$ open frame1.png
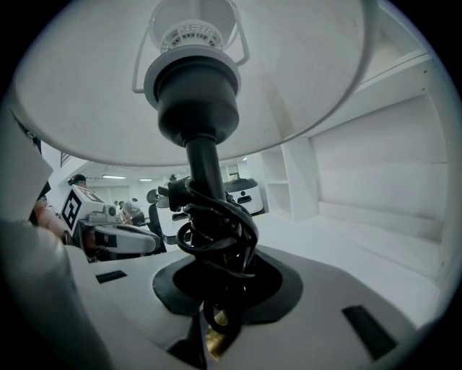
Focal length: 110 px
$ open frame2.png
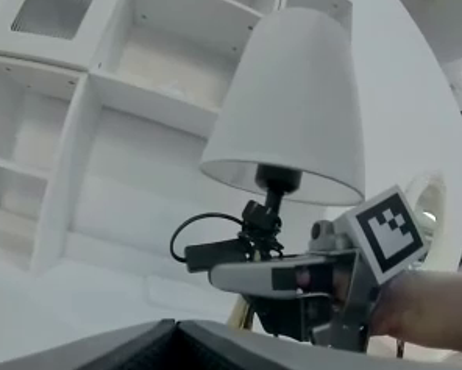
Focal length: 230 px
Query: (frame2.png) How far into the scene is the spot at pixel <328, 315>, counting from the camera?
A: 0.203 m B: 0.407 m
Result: A
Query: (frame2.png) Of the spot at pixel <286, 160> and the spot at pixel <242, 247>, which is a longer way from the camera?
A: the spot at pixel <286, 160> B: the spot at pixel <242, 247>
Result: B
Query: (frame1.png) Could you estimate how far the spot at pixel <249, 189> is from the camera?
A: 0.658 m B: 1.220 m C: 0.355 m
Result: B
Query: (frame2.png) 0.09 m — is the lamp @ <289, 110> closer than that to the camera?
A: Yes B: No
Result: B
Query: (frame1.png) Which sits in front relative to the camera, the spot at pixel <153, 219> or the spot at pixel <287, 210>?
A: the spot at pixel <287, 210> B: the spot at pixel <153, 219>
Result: A
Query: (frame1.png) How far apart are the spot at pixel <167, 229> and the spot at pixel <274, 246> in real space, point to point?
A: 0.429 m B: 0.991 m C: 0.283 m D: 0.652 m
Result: B
